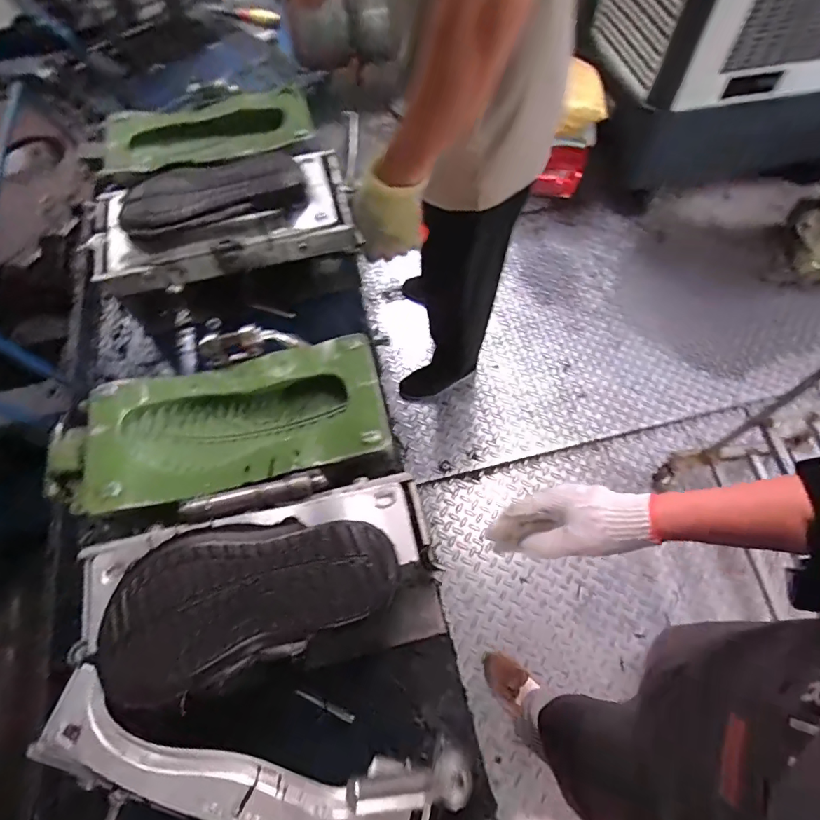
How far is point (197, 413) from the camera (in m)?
0.558
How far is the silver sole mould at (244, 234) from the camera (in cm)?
73.5
